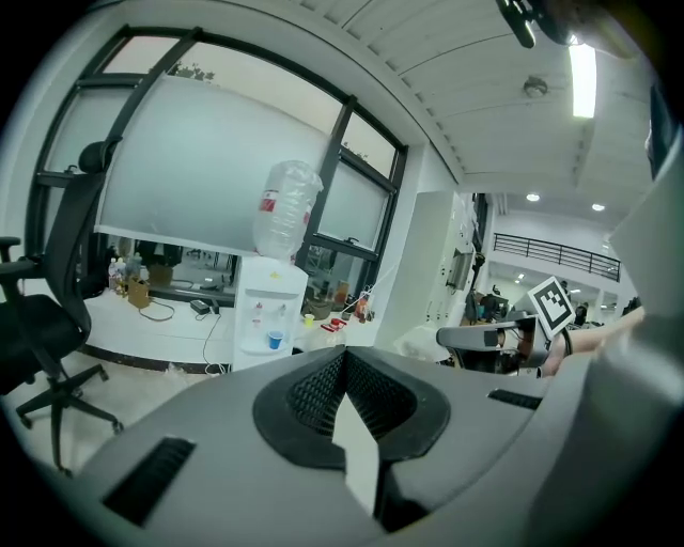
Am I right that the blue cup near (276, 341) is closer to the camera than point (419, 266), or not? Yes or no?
Yes.
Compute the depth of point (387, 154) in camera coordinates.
175 centimeters.
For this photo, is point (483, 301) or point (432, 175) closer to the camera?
Point (432, 175).
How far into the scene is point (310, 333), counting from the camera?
117 centimeters.
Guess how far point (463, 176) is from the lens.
229 centimeters.
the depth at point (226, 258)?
121 centimeters.
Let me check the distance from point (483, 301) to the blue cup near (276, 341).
300 centimeters.
